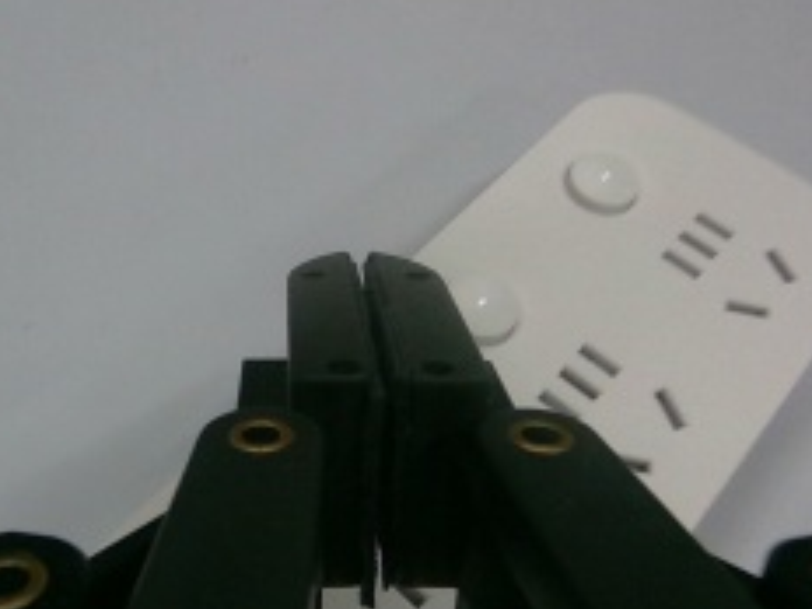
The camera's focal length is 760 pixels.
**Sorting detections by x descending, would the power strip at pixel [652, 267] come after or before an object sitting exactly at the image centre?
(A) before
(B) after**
(A) before

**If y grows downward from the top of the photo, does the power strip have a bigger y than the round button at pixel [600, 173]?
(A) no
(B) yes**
(B) yes

